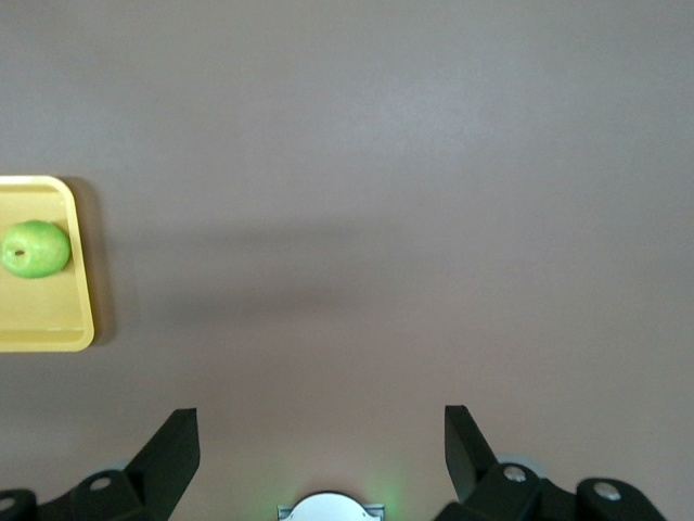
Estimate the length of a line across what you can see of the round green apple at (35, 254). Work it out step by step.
Real size ≈ 7.8 cm
Opposite edges: (35, 220), (35, 277)
Apparent size = 277 − 220 = 57 px
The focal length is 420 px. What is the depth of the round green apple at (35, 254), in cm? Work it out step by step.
Distance from the camera = focal length × real size ÷ apparent size = 420 × 7.8 ÷ 57 = 57.5 cm
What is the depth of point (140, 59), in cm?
56.8
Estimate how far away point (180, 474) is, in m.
0.133
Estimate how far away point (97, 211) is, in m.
0.617
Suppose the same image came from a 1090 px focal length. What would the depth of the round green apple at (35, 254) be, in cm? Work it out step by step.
Distance from the camera = focal length × real size ÷ apparent size = 1090 × 7.8 ÷ 57 = 149.2 cm
